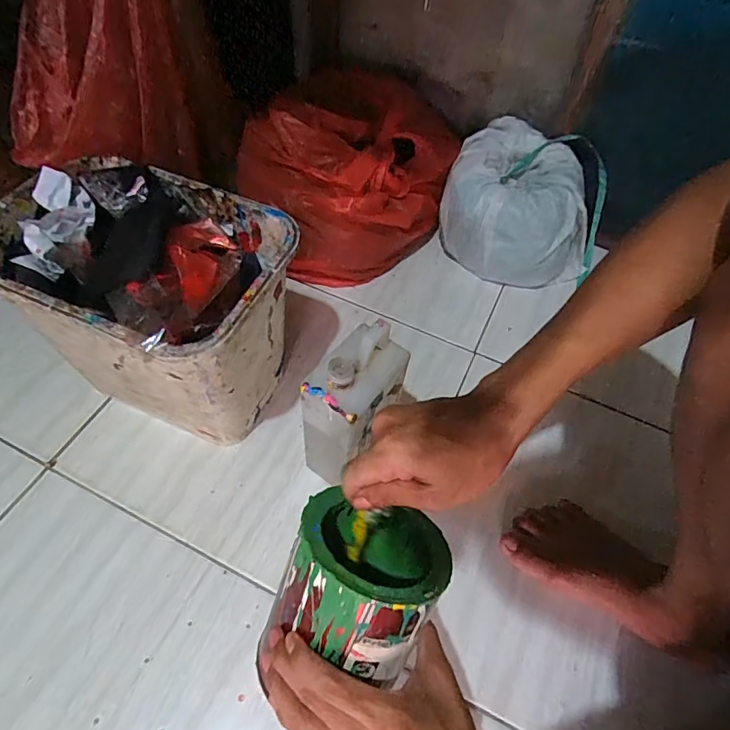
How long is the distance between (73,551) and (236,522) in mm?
169

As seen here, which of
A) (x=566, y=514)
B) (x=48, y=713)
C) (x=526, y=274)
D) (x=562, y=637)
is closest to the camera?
(x=48, y=713)

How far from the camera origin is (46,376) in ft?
1.99

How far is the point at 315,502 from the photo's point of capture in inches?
13.60

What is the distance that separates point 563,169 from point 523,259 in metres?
0.15

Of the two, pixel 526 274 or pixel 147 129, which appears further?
pixel 526 274

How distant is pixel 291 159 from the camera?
65.2 cm

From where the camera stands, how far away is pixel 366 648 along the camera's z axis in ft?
0.99

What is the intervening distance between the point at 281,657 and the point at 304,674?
0.02 meters

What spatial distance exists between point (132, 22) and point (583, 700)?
785 mm

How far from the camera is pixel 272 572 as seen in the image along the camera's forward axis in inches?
20.07

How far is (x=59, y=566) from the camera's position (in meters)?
0.50

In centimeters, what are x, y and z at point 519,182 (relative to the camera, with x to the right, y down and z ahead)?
(23.3, -27.4, 71.6)

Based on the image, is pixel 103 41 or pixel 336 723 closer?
pixel 336 723

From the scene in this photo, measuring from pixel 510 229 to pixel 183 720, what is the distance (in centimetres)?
66.8

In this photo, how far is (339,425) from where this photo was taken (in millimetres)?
421

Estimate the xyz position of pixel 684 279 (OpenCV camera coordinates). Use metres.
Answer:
(0.197, -0.053, 0.293)

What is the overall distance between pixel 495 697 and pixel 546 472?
0.25 meters

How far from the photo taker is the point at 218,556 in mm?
516

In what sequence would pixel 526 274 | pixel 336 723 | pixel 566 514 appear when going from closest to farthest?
1. pixel 336 723
2. pixel 566 514
3. pixel 526 274

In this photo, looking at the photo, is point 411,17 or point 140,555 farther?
point 411,17

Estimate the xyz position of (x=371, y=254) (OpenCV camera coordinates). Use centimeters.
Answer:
(1.0, -16.4, 70.7)

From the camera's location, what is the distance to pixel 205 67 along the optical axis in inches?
24.47
